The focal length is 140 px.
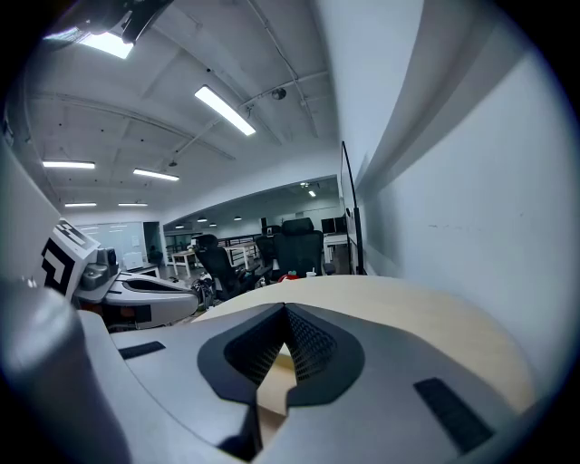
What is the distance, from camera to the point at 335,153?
2.941m

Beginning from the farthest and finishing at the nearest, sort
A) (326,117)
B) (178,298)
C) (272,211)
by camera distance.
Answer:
(272,211), (326,117), (178,298)

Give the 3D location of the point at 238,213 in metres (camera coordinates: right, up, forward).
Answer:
(-1.970, 0.798, 5.171)

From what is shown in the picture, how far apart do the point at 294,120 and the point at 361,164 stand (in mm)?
2288

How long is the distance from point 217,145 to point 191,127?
90.8 cm

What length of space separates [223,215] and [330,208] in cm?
428.9

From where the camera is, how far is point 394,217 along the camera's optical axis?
968mm

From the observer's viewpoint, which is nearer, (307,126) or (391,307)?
(391,307)

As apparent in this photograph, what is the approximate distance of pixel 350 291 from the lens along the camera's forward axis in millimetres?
568

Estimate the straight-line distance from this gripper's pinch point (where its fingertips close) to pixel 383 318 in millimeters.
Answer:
444

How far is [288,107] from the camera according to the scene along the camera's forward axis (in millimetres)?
2080

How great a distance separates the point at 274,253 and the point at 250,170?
2.807 meters

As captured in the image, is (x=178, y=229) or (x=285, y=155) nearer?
(x=285, y=155)

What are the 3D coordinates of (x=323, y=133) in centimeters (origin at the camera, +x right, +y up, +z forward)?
(86.7, 245.2, 284.2)

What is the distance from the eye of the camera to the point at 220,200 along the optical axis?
13.342ft

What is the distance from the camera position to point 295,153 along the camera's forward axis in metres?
3.232

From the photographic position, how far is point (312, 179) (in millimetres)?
3246

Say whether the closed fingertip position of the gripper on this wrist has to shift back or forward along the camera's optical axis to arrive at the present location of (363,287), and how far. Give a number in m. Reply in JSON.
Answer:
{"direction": "forward", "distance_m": 0.466}

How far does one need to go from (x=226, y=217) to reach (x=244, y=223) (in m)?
0.842

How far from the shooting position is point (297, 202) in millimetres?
5353

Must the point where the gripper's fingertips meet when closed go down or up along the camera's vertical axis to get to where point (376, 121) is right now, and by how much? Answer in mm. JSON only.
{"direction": "up", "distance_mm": 688}

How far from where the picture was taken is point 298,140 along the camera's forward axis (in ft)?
10.398

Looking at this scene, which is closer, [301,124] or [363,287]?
[363,287]

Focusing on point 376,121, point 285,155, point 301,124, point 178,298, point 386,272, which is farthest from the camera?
point 285,155

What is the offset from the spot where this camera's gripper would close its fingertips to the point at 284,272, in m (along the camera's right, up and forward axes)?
(-0.043, -0.375, 1.361)

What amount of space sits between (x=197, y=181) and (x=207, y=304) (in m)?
4.360

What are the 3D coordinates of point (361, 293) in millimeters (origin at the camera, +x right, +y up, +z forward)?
(320, -263, 531)
